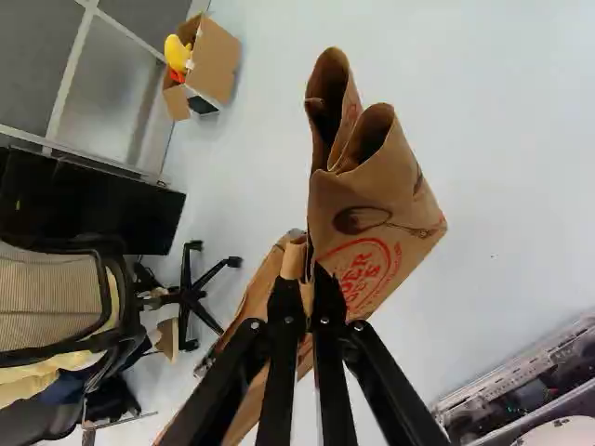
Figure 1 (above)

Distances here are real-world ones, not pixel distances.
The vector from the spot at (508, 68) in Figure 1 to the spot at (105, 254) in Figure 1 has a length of 1.552 m.
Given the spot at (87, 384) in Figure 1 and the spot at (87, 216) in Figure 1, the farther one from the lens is the spot at (87, 216) in Figure 1.
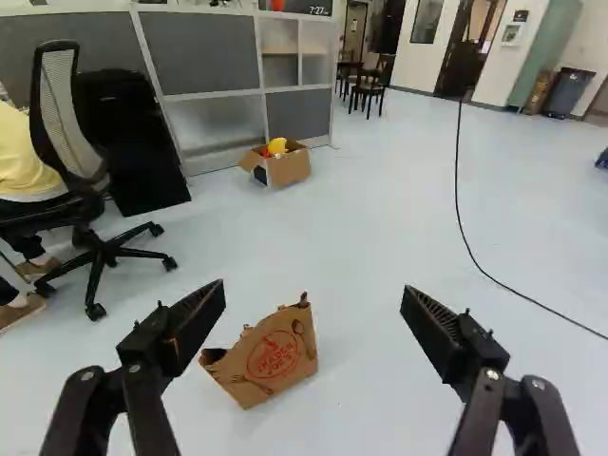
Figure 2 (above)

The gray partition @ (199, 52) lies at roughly 1.605 m from the camera.
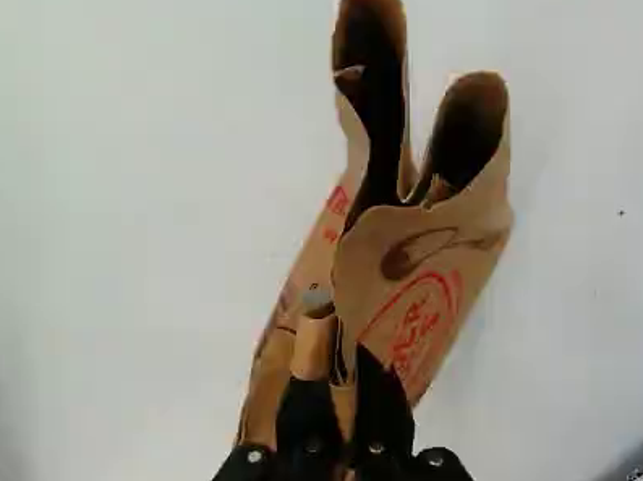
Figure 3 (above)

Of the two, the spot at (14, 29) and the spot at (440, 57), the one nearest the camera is the spot at (440, 57).
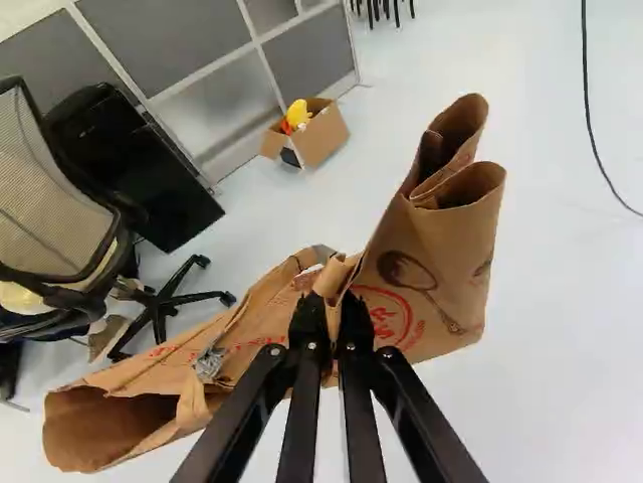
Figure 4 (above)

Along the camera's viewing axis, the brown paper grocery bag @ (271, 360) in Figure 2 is 0.772 m out.
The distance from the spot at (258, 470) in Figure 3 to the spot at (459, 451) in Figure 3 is 0.525 m.
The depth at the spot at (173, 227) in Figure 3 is 0.600 m.
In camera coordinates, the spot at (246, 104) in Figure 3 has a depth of 0.550 m.
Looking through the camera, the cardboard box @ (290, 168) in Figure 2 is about 1.968 m away.
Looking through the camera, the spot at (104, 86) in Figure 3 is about 0.600 m away.
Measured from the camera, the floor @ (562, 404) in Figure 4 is 0.670 m away.
